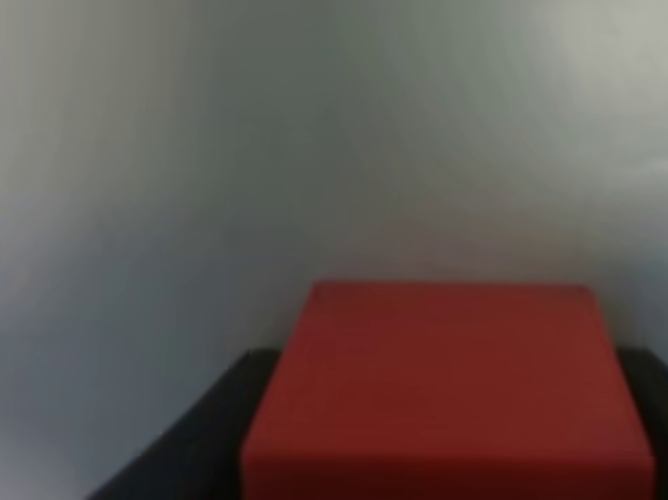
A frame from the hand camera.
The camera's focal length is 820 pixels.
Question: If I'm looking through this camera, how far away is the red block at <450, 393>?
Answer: 9.4 centimeters from the camera.

